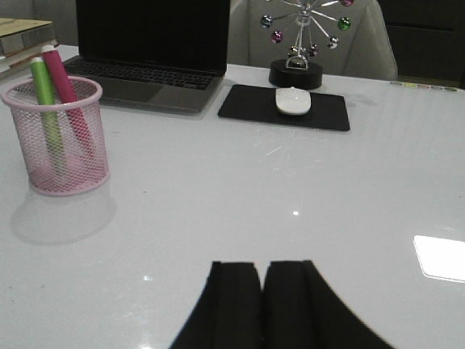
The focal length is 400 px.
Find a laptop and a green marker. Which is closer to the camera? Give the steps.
Laptop: at (155, 52), depth ≈ 78.6 cm
Green marker: at (43, 88), depth ≈ 40.8 cm
Comparison: 40.8 < 78.6
Closer: green marker
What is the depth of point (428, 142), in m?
0.595
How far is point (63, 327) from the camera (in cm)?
28.3
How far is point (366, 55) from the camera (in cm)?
91.9
